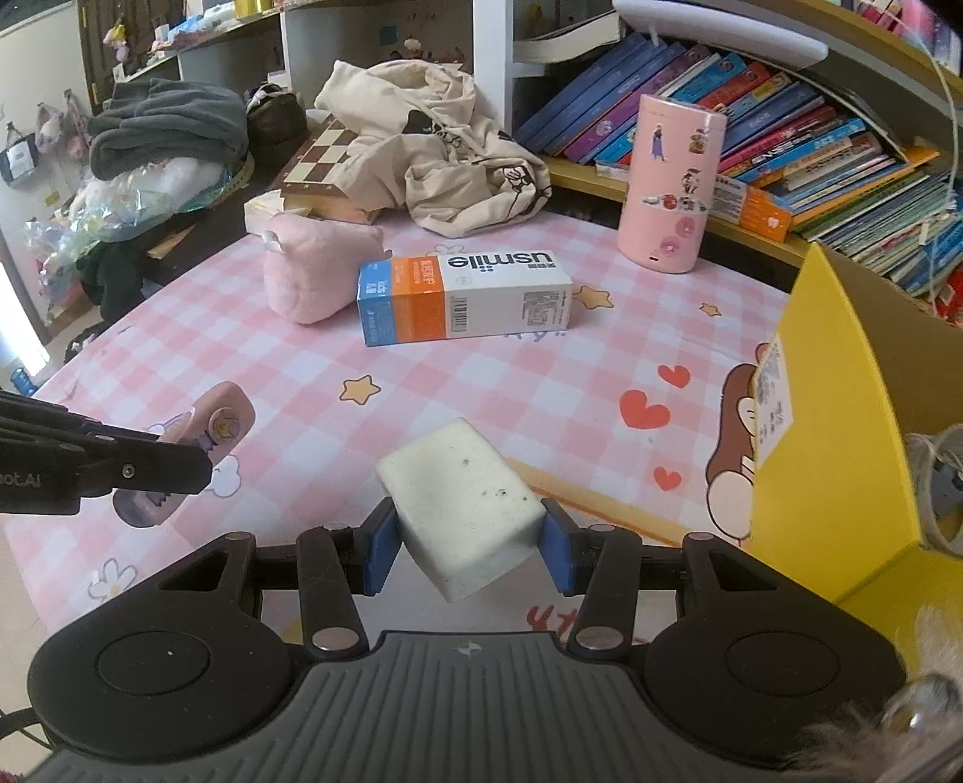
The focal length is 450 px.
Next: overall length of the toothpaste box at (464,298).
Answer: 5.6 in
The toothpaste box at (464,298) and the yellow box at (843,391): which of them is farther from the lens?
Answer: the toothpaste box
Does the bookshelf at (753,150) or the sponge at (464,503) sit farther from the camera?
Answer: the bookshelf
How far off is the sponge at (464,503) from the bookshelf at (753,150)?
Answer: 20.5 in
